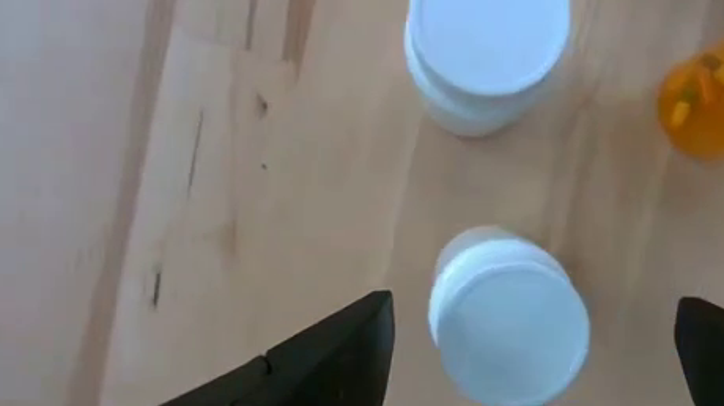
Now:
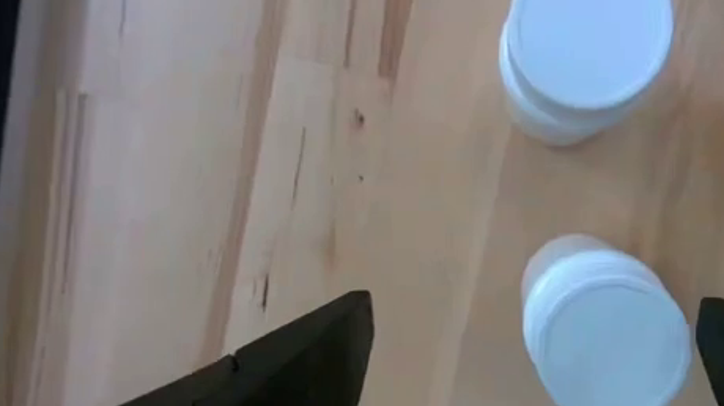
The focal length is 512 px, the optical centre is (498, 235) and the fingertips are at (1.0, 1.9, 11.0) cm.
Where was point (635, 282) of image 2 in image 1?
[537, 268]
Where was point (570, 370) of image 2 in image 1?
[477, 356]
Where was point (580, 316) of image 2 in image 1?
[485, 302]
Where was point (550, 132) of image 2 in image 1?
[458, 122]
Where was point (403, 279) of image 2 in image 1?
[308, 271]
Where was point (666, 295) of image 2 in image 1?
[567, 280]
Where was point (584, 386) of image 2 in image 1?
[491, 371]
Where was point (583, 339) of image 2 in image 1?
[486, 324]
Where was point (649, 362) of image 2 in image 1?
[550, 346]
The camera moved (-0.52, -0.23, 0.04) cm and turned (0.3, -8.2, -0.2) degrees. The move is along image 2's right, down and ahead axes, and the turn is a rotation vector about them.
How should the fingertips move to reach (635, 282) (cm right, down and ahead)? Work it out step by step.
In image 1: (537, 268)
Lens distortion: small
Corrected for the turn = (537, 268) rotated by (-0.3, 8.2, 0.2) degrees = (612, 272)
Parallax in x = 612 − 635 = -23 px
Pixels from centre = 612 − 498 = 114 px
Depth = (focal length × move right − pixels from centre × move ahead) / parallax = (512 × (-0.52) − 114 × 0.04) / (-23) = (-266.24 − 4.56) / (-23) = -270.8 / (-23) = 11.8 cm
Right of the camera = (x − centre x) × depth / focal length = (635 − 498) × 11.8 / 512 = 3.2 cm
Down from the camera = (y − centre y) × depth / focal length = (282 − 235) × 11.8 / 512 = 1.1 cm
Offset = (right, down, depth) − fingertips = (3.2, 1.1, 11.8) − (1.0, 1.9, 11.0) = (2.2, -0.8, 0.8) cm
Between the fingers? maybe
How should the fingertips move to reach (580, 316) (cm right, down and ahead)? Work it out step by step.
In image 1: (485, 302)
Lens distortion: small
Corrected for the turn = (485, 302) rotated by (-0.3, 8.2, 0.2) degrees = (558, 305)
Parallax in x = 558 − 580 = -22 px
Pixels from centre = 558 − 498 = 60 px
Depth = (focal length × move right − pixels from centre × move ahead) / parallax = (512 × (-0.52) − 60 × 0.04) / (-22) = (-266.24 − 2.4) / (-22) = -268.64 / (-22) = 12.2 cm
Right of the camera = (x − centre x) × depth / focal length = (580 − 498) × 12.2 / 512 = 2.0 cm
Down from the camera = (y − centre y) × depth / focal length = (316 − 235) × 12.2 / 512 = 1.9 cm
Offset = (right, down, depth) − fingertips = (2.0, 1.9, 12.2) − (1.0, 1.9, 11.0) = (1.0, 0.0, 1.2) cm
Between the fingers? maybe
